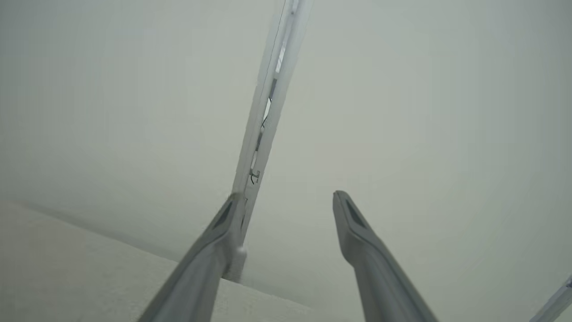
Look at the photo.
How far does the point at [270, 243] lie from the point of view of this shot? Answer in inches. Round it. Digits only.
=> 26
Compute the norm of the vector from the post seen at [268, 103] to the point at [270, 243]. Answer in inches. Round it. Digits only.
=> 16
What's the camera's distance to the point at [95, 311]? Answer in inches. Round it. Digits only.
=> 12
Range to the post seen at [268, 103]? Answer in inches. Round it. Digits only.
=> 22
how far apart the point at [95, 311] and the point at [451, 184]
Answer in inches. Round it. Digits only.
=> 29
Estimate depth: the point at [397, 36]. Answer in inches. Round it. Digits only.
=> 19
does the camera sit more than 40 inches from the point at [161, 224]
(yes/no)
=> No
